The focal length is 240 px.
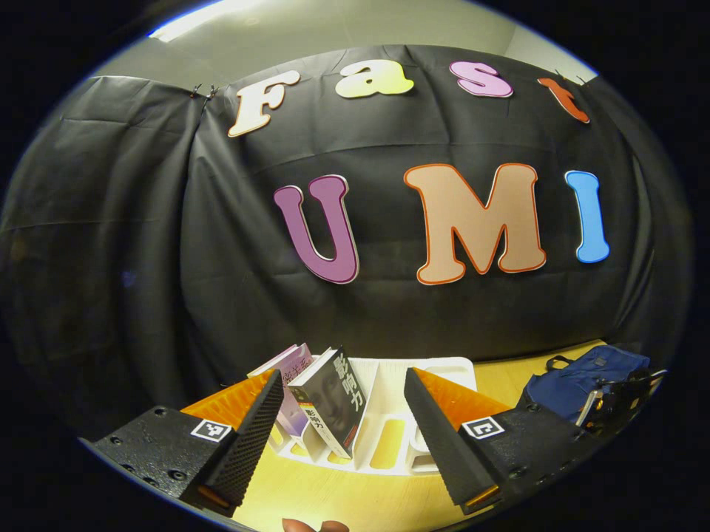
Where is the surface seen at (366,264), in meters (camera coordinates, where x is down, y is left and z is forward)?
(-0.005, -0.029, 0.594)

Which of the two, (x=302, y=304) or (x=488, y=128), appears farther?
(x=302, y=304)

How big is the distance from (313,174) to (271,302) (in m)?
0.475

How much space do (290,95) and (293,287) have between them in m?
0.779

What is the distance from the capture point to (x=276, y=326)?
745 mm

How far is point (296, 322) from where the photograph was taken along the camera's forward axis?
73.1 centimetres

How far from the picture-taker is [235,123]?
0.710 m

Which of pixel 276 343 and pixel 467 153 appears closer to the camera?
pixel 467 153

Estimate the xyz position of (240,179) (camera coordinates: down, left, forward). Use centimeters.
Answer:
(-33.9, 38.5, 68.8)

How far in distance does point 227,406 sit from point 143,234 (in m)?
0.877

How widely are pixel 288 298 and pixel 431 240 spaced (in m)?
0.472

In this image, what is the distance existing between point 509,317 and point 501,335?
0.066 metres

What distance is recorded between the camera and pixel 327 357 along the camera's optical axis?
1.246ft

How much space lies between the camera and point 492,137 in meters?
0.423

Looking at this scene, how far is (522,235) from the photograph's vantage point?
0.451 m

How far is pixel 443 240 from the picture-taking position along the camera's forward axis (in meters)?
0.499

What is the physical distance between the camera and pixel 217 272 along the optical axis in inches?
27.52

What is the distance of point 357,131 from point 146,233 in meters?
0.803

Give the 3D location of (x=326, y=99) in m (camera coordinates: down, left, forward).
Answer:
(-0.608, 0.081, 0.575)

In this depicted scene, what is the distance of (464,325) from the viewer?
546 millimetres

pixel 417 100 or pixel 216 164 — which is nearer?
pixel 417 100
